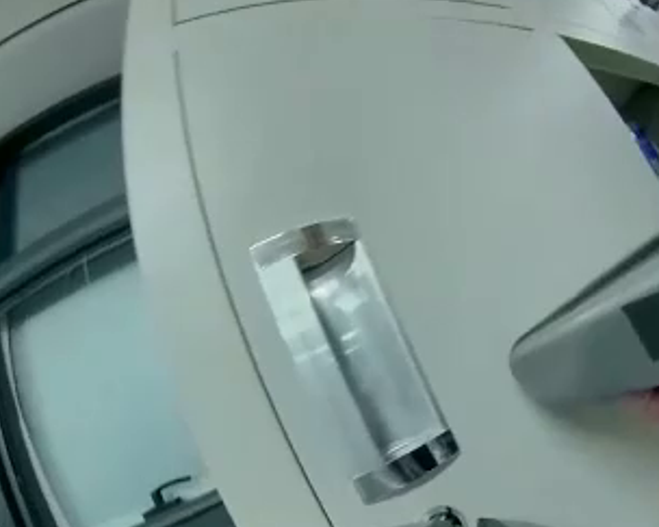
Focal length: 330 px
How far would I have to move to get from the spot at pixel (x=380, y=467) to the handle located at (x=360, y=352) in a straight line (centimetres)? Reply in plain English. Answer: Between the spot at pixel (x=380, y=467) and the handle located at (x=360, y=352), the distance is 4.3 centimetres.
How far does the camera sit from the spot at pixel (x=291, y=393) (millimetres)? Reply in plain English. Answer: The spot at pixel (x=291, y=393) lies at roughly 113 millimetres from the camera.
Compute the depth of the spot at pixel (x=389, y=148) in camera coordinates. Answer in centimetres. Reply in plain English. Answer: The depth of the spot at pixel (x=389, y=148) is 16.1 centimetres.
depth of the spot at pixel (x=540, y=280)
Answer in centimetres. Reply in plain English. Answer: The distance from the camera to the spot at pixel (x=540, y=280) is 13.3 centimetres.
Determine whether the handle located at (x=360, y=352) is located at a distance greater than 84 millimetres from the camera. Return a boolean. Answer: True
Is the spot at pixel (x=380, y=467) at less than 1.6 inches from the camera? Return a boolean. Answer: False
